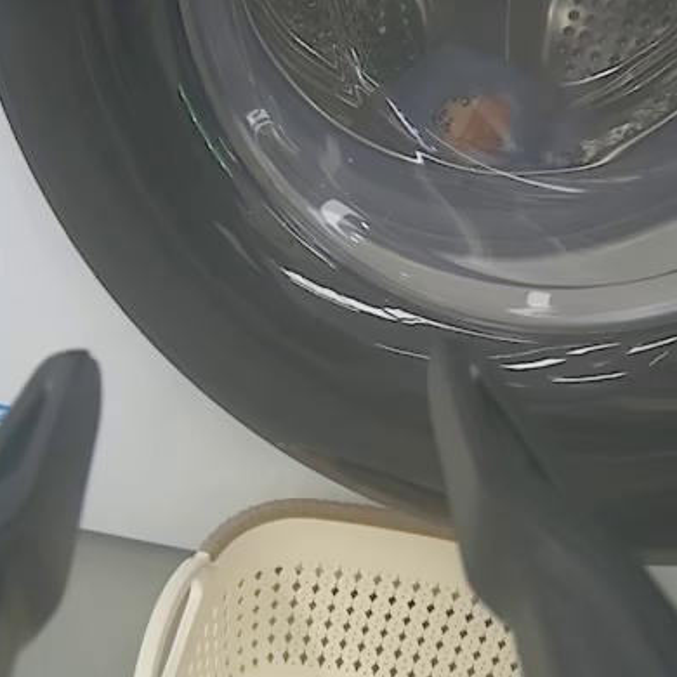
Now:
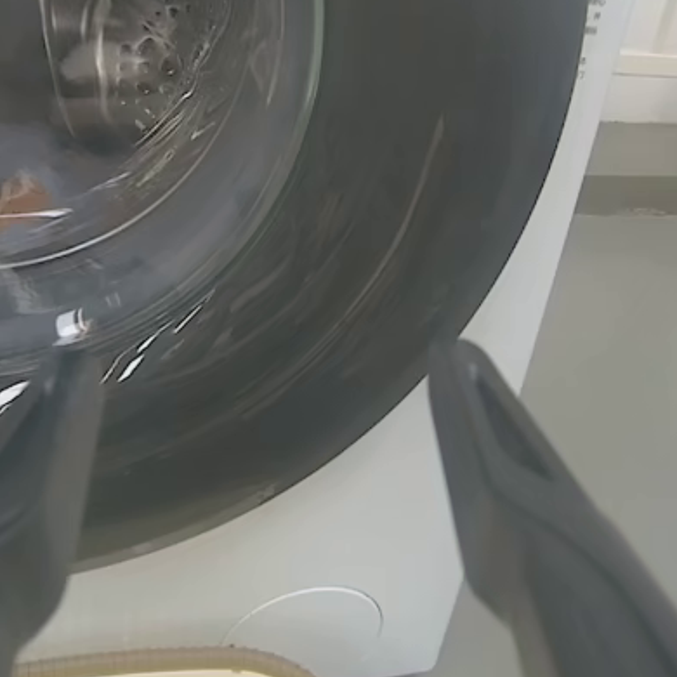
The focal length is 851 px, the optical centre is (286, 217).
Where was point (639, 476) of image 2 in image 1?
out of view
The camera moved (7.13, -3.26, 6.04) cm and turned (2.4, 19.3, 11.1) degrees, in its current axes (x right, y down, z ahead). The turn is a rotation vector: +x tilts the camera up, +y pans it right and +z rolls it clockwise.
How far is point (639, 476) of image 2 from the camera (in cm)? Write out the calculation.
Same point in image 1: out of view, so can't triangulate
Depth ~ 76.9 cm
